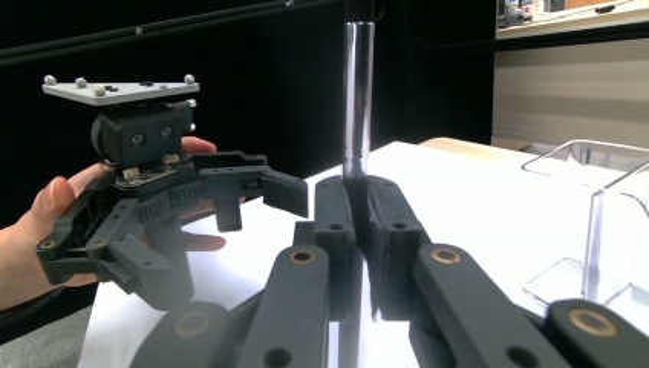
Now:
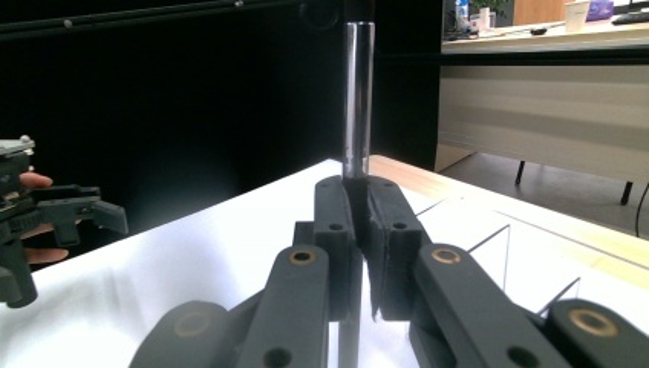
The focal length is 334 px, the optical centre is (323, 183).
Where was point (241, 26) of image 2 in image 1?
[293, 27]
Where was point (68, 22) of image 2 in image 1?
[139, 29]
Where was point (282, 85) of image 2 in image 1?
[332, 82]
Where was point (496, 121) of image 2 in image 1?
[559, 109]
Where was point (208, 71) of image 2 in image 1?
[264, 71]
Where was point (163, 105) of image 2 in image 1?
[222, 105]
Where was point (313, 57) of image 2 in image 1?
hidden
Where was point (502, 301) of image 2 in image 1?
on the gripper
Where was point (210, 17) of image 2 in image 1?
[265, 19]
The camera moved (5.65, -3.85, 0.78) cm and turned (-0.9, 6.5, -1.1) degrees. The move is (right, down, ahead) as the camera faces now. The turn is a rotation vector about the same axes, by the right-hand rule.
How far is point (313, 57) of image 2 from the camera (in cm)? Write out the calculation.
Same point in image 1: hidden, so can't triangulate
Estimated depth ≈ 136.8 cm
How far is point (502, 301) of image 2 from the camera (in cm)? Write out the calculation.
Same point in image 1: it moves with the camera, so can't triangulate
Estimated depth ≈ 5.5 cm
